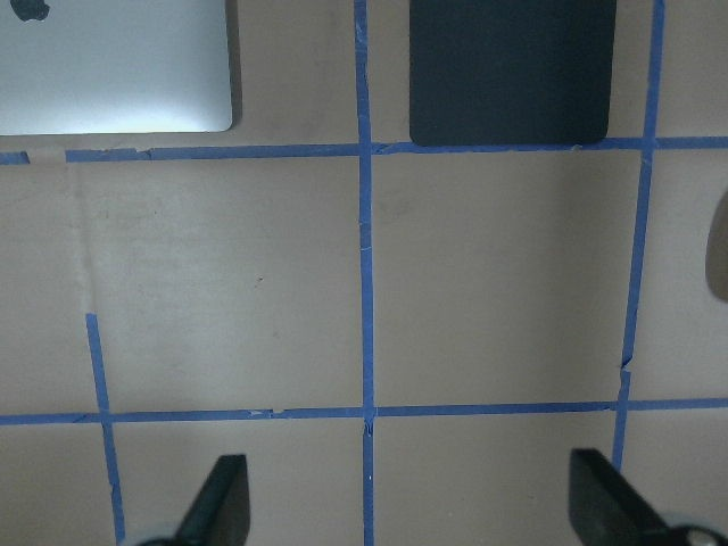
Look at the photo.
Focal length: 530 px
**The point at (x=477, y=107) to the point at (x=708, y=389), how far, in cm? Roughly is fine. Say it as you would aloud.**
thirty-four centimetres

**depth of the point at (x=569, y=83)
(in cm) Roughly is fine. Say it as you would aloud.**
forty-three centimetres

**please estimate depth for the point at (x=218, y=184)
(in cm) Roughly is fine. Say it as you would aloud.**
forty-five centimetres

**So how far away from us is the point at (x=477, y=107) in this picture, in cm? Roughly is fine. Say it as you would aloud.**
forty-four centimetres

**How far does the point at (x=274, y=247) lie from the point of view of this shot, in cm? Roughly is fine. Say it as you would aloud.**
forty-six centimetres

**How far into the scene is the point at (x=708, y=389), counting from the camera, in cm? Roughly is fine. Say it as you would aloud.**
fifty centimetres

